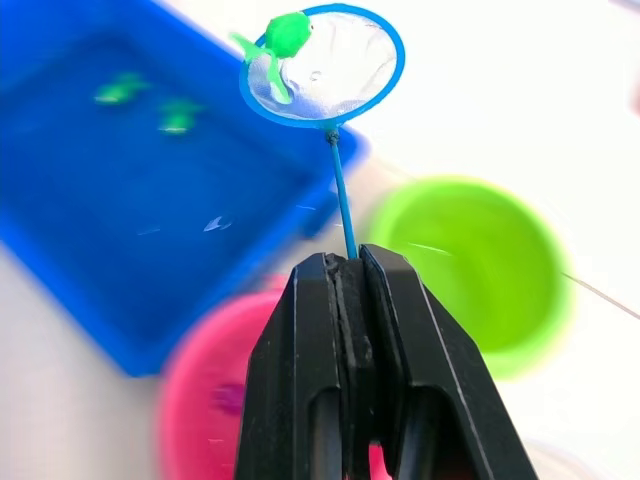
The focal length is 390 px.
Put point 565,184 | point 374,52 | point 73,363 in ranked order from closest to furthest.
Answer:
point 374,52 → point 73,363 → point 565,184

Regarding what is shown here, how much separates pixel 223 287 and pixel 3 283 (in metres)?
0.161

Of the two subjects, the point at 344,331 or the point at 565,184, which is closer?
the point at 344,331

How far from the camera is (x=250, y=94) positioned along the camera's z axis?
0.182 meters

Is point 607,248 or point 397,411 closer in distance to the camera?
point 397,411

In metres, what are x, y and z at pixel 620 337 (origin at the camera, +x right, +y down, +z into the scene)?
(0.215, 0.072, 0.276)

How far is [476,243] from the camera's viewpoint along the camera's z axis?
0.260m

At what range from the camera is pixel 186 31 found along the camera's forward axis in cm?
29.0

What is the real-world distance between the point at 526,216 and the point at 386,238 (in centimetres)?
8.9

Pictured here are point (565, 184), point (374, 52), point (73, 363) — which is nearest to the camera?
point (374, 52)

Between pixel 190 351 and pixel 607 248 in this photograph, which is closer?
pixel 190 351

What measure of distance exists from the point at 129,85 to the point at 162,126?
56 mm

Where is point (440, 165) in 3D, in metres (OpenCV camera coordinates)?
(0.104, -0.062, 0.338)

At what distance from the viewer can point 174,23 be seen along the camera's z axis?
29.2 centimetres

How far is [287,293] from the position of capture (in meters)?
0.071

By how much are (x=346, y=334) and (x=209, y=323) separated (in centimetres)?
15.0

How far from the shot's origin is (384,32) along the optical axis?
17.8 centimetres

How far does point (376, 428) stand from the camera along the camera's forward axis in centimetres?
6.3

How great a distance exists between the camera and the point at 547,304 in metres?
0.222

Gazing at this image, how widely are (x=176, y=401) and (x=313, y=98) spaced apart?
15.6 centimetres

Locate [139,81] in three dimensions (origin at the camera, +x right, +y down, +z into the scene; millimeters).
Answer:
(-155, -133, 333)

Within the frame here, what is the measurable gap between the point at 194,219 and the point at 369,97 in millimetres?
160

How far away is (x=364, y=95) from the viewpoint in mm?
176
